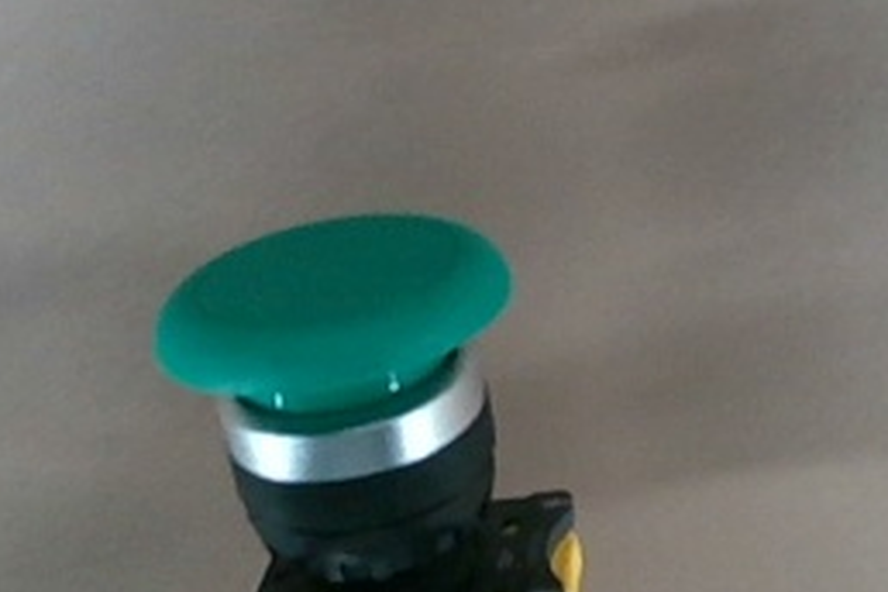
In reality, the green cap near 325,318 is 3.7 cm wide.
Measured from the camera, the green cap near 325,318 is 14.3 cm away.
